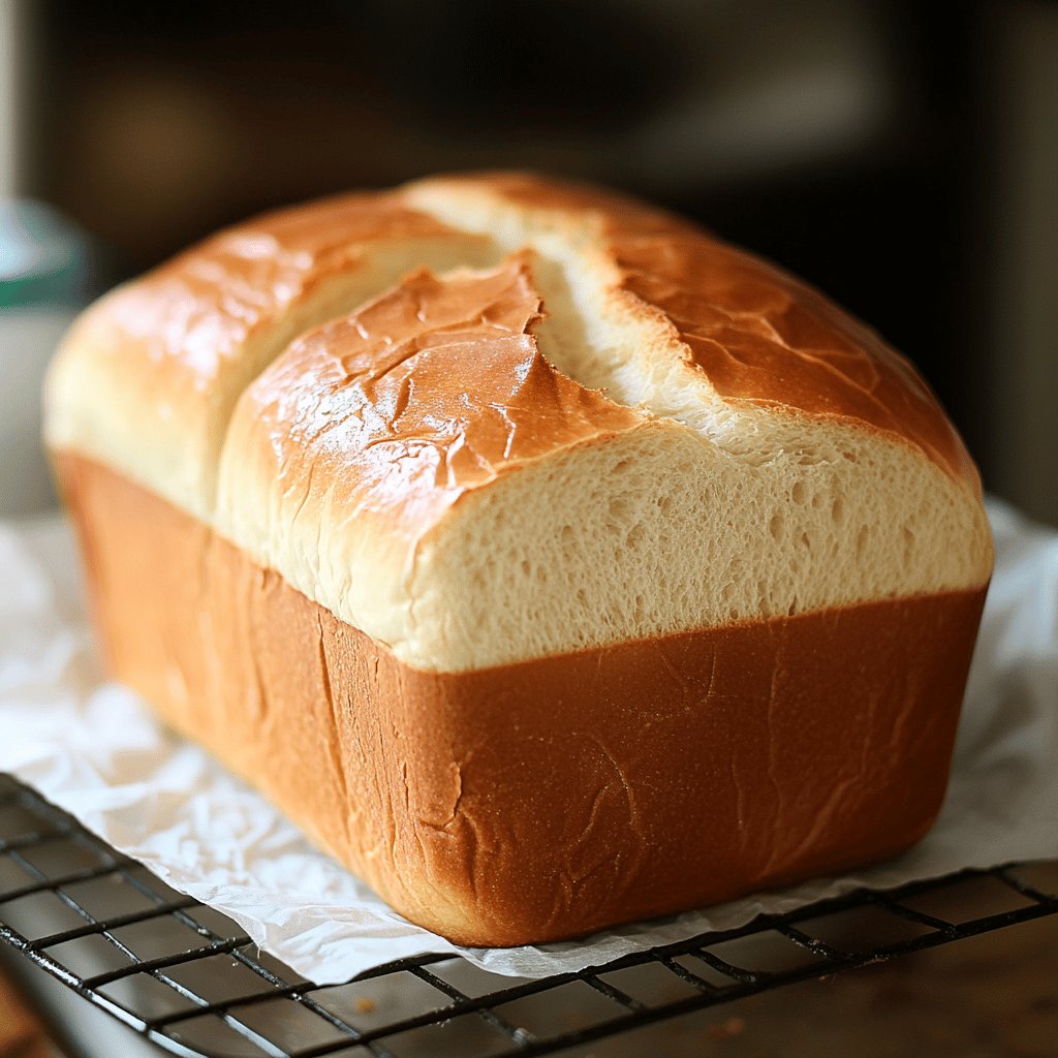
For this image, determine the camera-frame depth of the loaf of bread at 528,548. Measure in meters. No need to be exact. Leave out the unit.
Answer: 0.45
